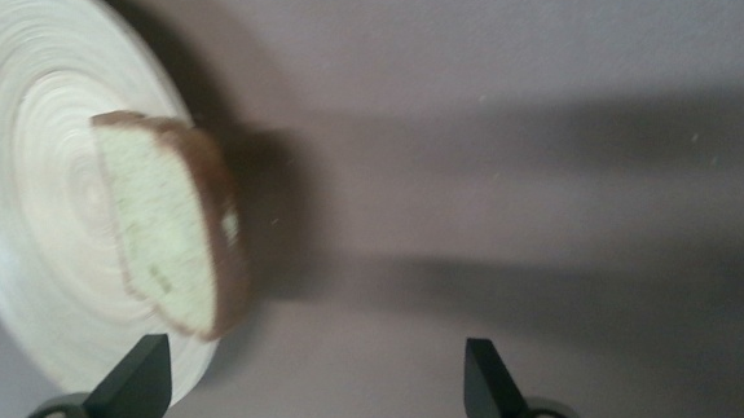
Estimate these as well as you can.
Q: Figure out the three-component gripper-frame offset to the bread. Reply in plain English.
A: 3.0 inches left, 0.9 inches up and 3.1 inches forward from the fingertips.
